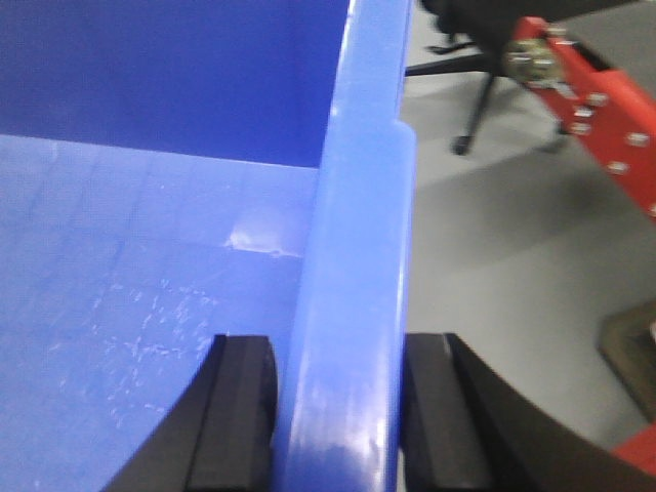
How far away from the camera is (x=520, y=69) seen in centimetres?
79.3

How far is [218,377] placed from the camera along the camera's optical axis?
9.5cm

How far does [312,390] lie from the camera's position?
10.1 centimetres

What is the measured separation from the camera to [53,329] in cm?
27.3

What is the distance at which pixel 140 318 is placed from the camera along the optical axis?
271mm

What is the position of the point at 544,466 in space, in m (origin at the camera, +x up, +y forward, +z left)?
(-0.031, 0.067, -0.028)

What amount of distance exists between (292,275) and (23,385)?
149mm

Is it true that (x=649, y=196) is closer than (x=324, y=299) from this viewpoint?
No

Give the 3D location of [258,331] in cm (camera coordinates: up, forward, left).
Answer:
(-5.5, 27.0, 3.6)

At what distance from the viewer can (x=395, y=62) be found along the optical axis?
6.30 inches

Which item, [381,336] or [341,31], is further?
[341,31]

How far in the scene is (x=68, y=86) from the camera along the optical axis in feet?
0.926

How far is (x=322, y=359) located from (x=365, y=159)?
0.054 metres

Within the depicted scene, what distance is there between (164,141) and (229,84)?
6.8 cm

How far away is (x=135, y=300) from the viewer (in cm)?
27.5

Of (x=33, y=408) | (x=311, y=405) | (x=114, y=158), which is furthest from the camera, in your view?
(x=114, y=158)

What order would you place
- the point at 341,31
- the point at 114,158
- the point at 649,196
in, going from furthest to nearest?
the point at 649,196 → the point at 114,158 → the point at 341,31

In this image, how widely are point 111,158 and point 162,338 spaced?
12.6cm

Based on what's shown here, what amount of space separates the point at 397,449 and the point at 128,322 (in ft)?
0.690

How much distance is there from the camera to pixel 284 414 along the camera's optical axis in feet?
0.323

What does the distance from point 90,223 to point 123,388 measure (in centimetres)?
10.2

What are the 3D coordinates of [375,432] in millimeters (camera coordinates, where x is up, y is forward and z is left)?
(-38, 94, -9)

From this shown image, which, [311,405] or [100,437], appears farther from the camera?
[100,437]
